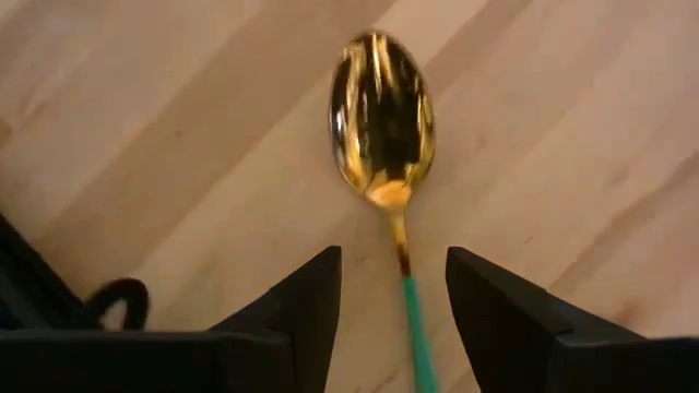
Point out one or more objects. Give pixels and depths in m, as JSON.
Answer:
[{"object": "spoon", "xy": [384, 120], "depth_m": 0.128}]

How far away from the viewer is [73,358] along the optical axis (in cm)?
3.6

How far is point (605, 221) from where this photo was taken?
0.142m

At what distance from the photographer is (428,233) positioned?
0.148 m

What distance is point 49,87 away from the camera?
16.5 centimetres

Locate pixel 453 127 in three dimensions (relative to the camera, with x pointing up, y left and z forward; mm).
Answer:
(31, -43, 148)

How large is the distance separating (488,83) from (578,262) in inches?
3.24

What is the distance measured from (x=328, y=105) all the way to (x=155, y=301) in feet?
0.383

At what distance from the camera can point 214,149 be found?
15.7 cm

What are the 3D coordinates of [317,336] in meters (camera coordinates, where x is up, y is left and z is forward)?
(-0.028, 0.007, 0.072)

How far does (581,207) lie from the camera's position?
14.3 cm

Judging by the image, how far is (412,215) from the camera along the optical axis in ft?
0.489

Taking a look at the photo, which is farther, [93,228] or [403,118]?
[93,228]

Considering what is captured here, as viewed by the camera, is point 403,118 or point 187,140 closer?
point 403,118

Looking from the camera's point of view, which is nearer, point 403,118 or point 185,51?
point 403,118

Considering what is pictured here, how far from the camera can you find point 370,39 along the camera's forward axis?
0.408ft

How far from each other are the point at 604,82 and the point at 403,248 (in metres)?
0.107
